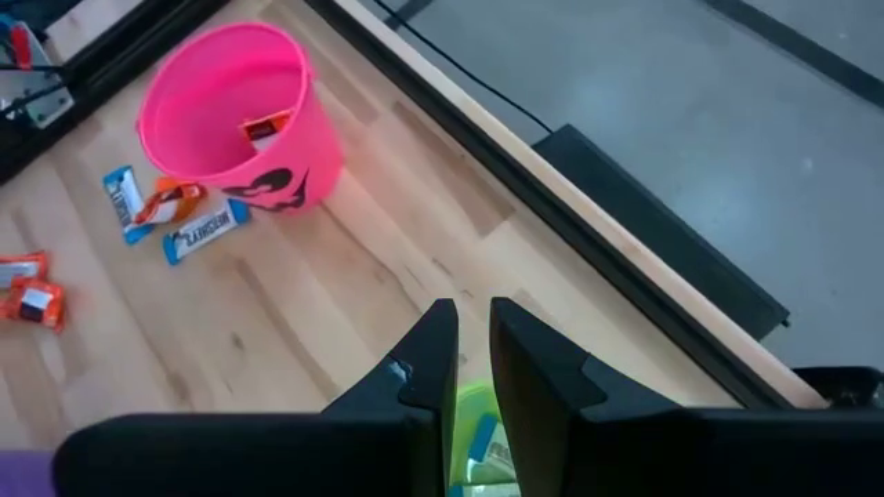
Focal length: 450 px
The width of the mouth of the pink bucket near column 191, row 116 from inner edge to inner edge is 14 centimeters.
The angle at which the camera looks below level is 69 deg.
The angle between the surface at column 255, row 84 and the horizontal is 70 deg.
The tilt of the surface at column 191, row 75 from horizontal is 81 deg.
